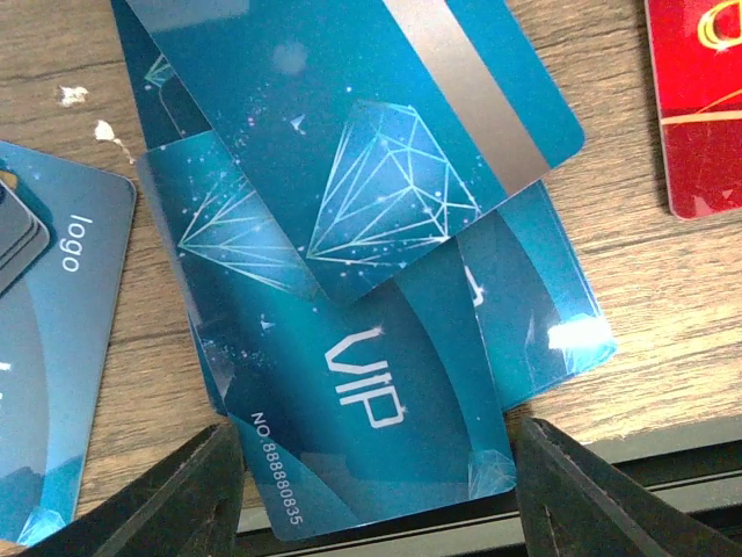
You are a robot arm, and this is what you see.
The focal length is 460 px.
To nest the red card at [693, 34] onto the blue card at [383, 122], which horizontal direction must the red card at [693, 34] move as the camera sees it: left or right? left
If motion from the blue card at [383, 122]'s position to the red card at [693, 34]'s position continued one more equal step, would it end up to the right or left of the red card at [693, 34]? right
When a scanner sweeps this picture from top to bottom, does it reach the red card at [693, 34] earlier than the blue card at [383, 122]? yes
